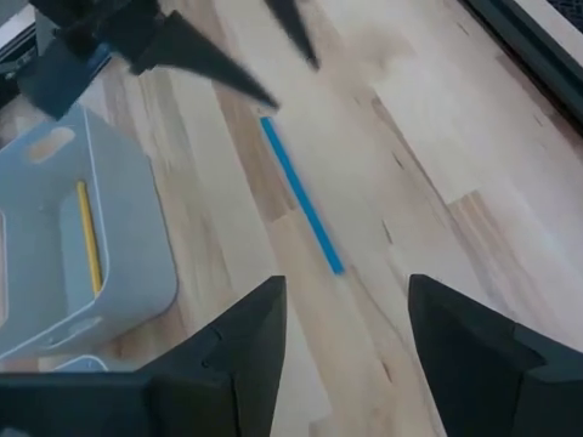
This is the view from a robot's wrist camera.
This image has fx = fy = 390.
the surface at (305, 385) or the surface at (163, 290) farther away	the surface at (163, 290)
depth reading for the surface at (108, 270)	10.5 in
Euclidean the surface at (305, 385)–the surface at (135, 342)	6.3 in
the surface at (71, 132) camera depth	15.0 in
